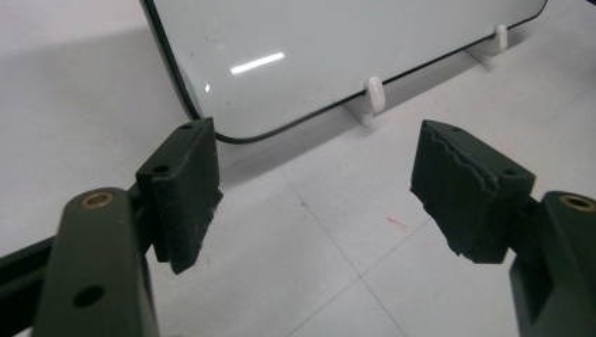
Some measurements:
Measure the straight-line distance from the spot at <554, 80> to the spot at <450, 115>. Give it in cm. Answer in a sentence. That's roughly 15.7 cm.
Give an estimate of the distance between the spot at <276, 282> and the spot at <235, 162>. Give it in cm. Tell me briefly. 7.3 cm
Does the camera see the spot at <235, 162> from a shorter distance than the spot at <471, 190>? No.
